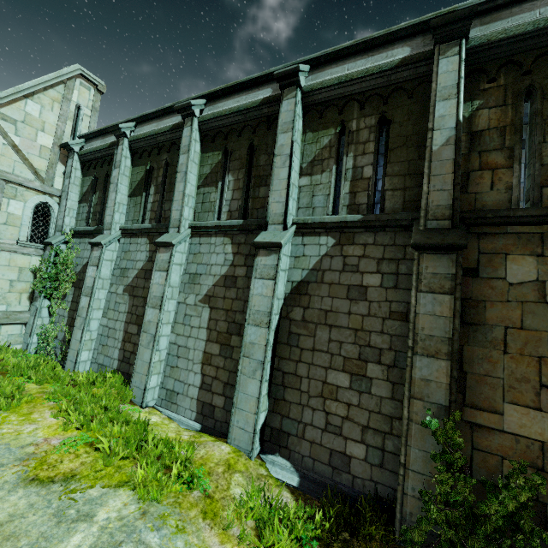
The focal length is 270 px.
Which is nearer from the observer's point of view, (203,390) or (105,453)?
(105,453)

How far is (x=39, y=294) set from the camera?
11469mm

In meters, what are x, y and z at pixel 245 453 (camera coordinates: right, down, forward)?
(-0.64, 3.98, 6.07)

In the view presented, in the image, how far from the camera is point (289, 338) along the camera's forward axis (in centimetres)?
665

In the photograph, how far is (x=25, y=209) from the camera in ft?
38.2

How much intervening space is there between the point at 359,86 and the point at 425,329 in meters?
5.90

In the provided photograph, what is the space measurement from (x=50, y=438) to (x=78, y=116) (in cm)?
1439

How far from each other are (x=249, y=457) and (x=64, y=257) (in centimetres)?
1177

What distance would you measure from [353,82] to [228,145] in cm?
399

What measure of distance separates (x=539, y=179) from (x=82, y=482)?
958 centimetres

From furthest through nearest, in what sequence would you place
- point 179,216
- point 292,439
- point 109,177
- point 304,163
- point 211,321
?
point 109,177
point 179,216
point 211,321
point 304,163
point 292,439

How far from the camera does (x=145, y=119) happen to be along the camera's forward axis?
1066cm

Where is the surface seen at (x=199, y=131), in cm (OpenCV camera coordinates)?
(-250, -476, 914)

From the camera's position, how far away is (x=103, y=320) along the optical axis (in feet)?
33.3

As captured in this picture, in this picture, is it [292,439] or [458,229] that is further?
[292,439]

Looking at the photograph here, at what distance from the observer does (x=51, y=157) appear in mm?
12344

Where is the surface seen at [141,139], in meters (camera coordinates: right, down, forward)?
(-5.08, -5.14, 10.52)

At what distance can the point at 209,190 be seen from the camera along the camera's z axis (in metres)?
8.88

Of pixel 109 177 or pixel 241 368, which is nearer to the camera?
pixel 241 368

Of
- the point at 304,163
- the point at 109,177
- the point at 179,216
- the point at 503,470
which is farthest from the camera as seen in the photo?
the point at 109,177

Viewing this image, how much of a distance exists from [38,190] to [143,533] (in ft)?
45.6

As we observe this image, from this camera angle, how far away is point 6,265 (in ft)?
36.9

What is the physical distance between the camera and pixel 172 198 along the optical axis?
9.02 meters
